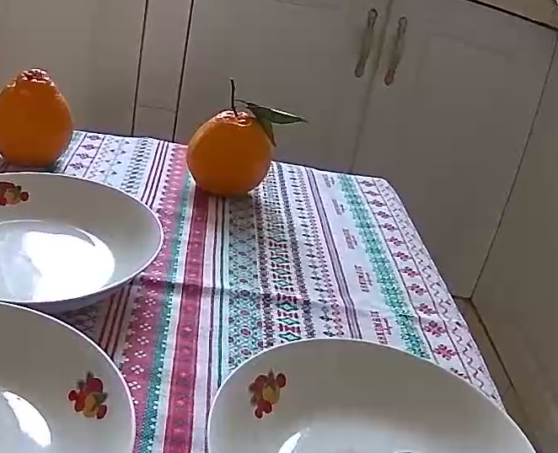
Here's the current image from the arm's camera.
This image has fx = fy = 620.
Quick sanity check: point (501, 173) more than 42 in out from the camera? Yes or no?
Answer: yes
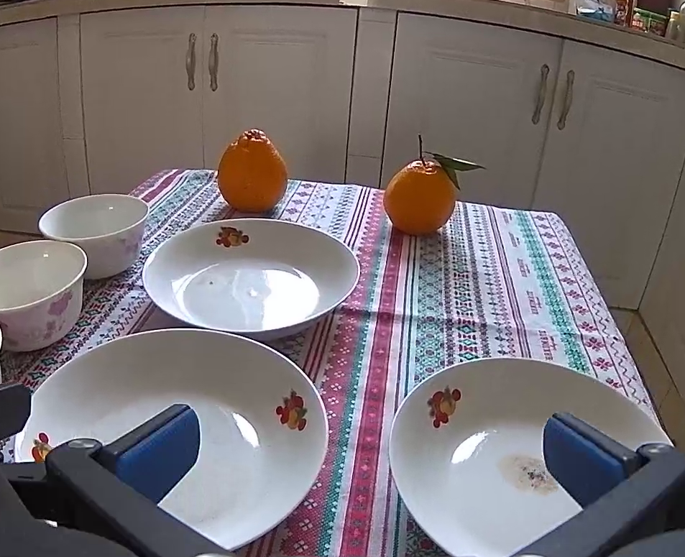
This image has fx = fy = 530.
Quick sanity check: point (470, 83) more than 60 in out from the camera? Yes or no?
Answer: no
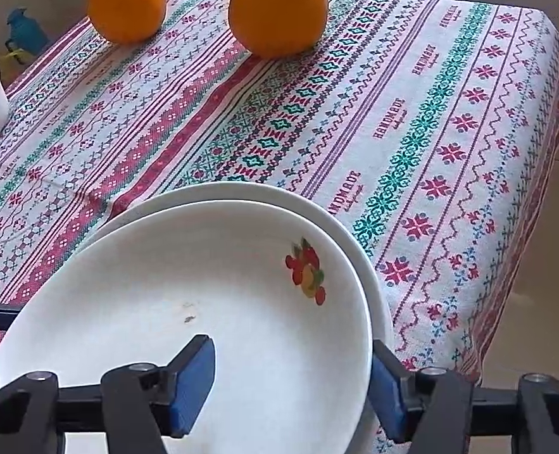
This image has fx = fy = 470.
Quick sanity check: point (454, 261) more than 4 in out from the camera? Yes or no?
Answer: yes
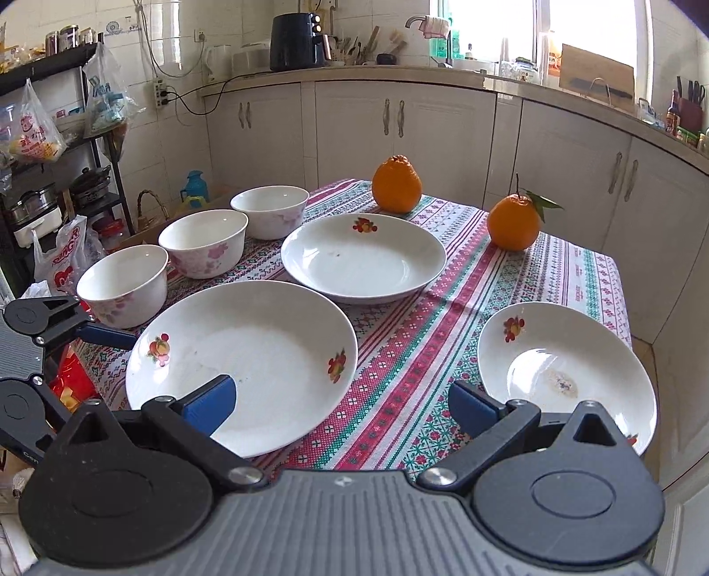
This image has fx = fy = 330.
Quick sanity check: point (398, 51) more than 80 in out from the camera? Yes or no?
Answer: no
